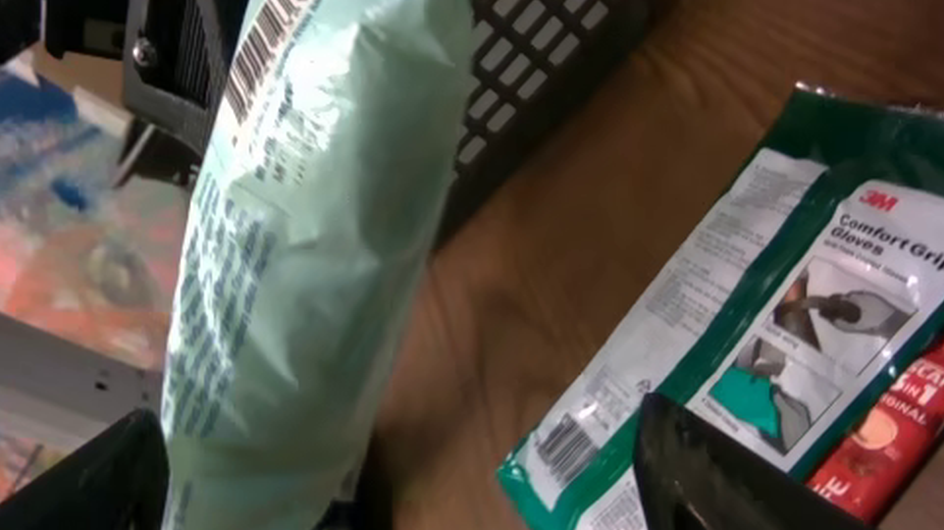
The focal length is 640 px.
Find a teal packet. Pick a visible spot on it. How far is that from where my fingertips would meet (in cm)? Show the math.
Where the fingertips would meet: pixel (385, 456), depth ~ 9.5 cm
Teal packet: pixel (852, 242), depth ~ 29.6 cm
Ahead = object depth - fingertip depth = 29.6 - 9.5 = 20.1 cm
Right of the fingertips ~ 21.9 cm
Down from the fingertips ~ -2.6 cm
Distance = sqrt(ahead**2 + right**2 + down**2) = sqrt(20.1**2 + 21.9**2 + (-2.6)**2) = 29.8 cm
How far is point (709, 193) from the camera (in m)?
0.394
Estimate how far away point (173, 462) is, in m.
0.104
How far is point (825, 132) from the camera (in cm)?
34.7
